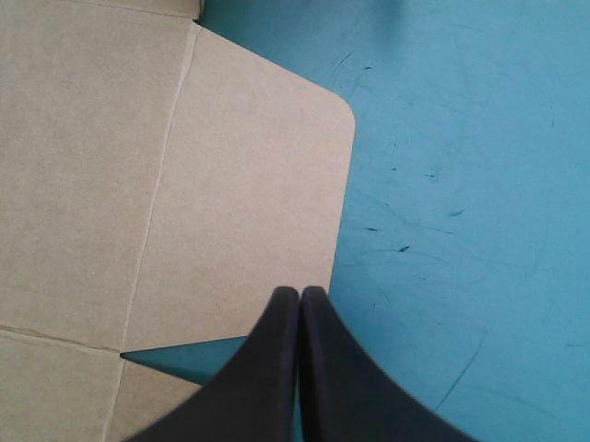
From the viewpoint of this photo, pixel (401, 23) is 25 cm away.
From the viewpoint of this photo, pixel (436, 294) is 23 cm away.
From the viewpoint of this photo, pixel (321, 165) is 24 cm away.
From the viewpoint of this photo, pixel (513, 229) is 23 cm away.
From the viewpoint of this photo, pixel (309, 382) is 9 cm away.
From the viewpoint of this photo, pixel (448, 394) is 22 cm away.
